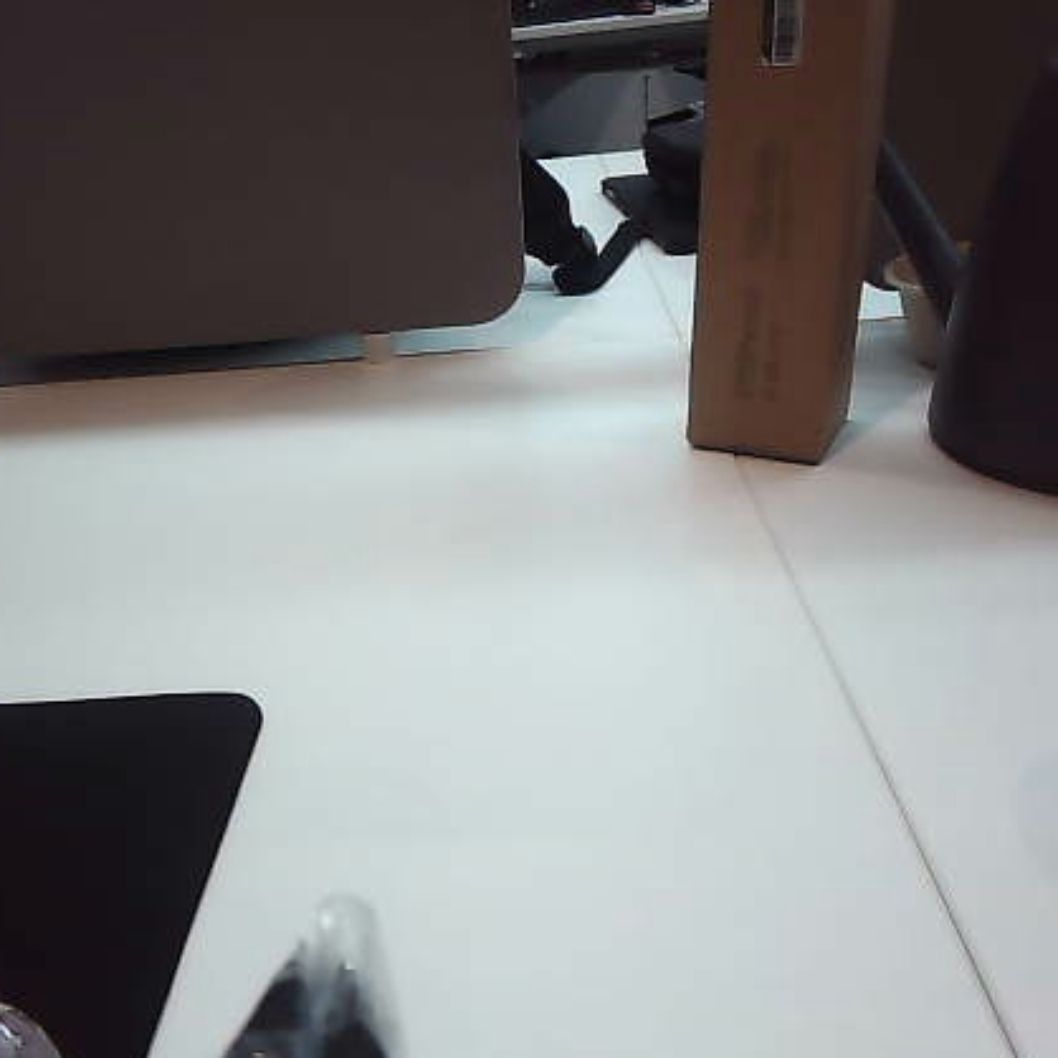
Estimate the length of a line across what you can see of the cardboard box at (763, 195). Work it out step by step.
Actual size ≈ 7.7 cm
Edges: (699, 192), (873, 202)
Size in pixels = sqrt((873 - 699)^2 + (202 - 192)^2) = 174 px
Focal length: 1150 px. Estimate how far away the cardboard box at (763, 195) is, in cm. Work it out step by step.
Distance from the camera = focal length * actual size / size in pixels = 1150 * 7.7 / 174 = 50.9 cm
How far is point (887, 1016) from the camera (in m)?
0.279
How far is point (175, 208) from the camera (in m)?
0.727
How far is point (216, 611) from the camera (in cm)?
48.9
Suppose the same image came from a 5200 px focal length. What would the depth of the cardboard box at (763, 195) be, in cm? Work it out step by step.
Distance from the camera = focal length * actual size / size in pixels = 5200 * 7.7 / 174 = 230.1 cm
